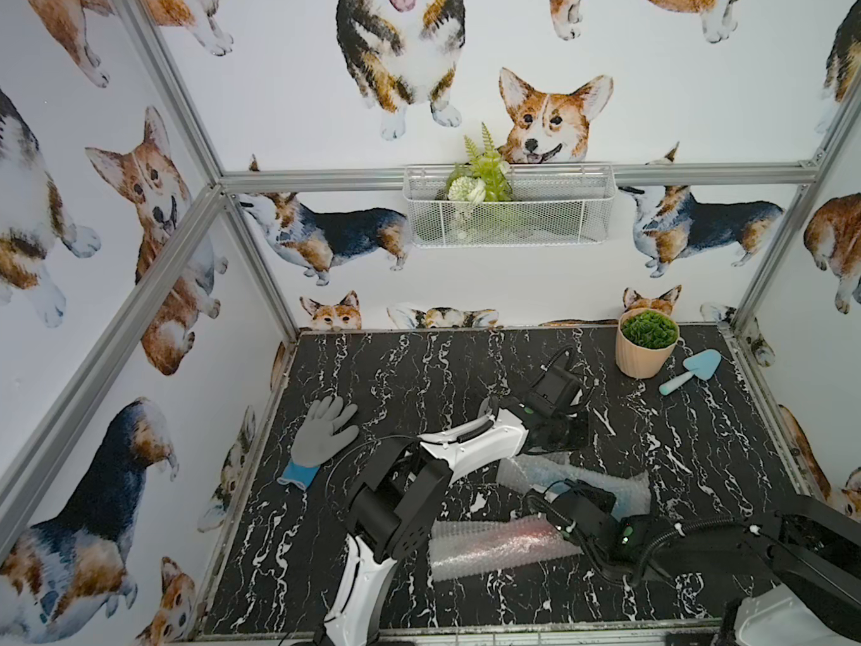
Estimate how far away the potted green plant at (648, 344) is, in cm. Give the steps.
Endpoints: (645, 378), (650, 309)
True size ≈ 16.0 cm
Size in the image = √((650 − 645)² + (378 − 309)²) = 69 px
Focal length ≈ 470 px
Distance from the camera = focal length × true size ÷ size in the image = 470 × 16.0 ÷ 69 = 109.0 cm
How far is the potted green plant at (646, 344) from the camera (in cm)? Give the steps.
Endpoints: (616, 342), (675, 346)
True size ≈ 12.9 cm
Size in the image = √((675 − 616)² + (346 − 342)²) = 59 px
Distance from the camera = focal length × true size ÷ size in the image = 470 × 12.9 ÷ 59 = 102.8 cm
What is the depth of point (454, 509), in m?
0.93
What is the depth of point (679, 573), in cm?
59.4
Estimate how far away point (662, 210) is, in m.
1.04
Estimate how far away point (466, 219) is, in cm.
89.4
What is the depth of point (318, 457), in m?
0.97
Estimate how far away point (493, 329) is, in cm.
126.2
